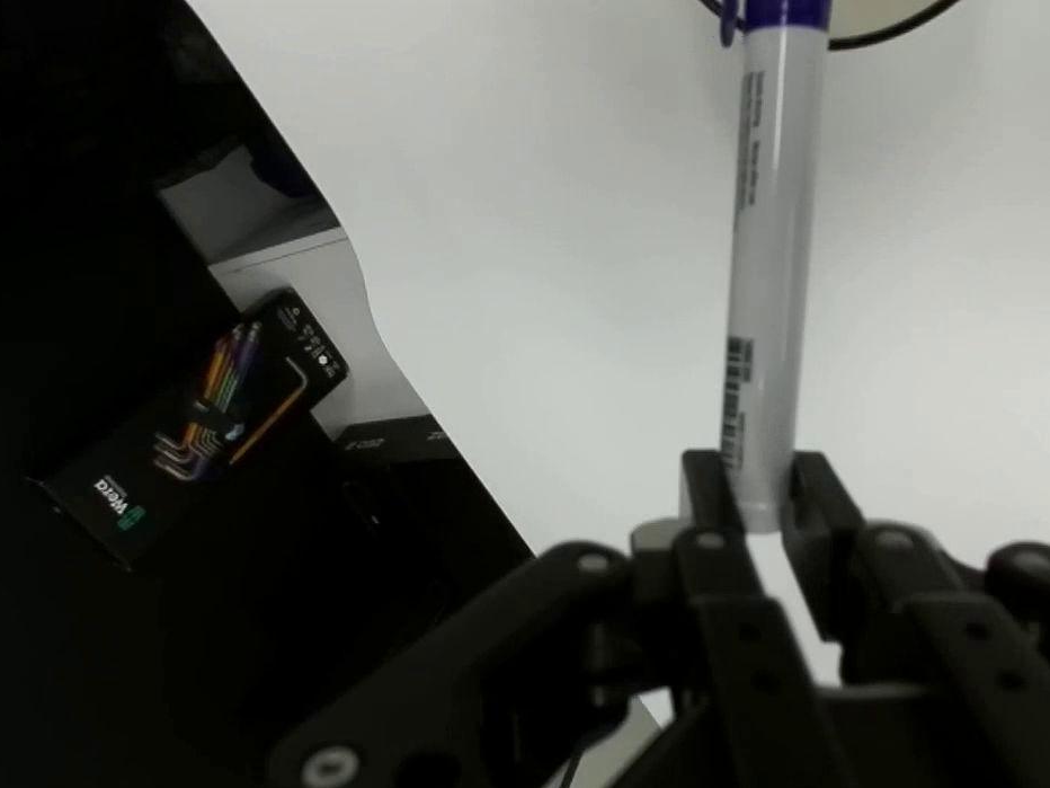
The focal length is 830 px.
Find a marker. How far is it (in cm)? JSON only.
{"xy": [764, 359], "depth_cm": 15.5}
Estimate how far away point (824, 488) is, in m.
0.150
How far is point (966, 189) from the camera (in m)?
0.316
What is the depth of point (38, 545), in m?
0.586
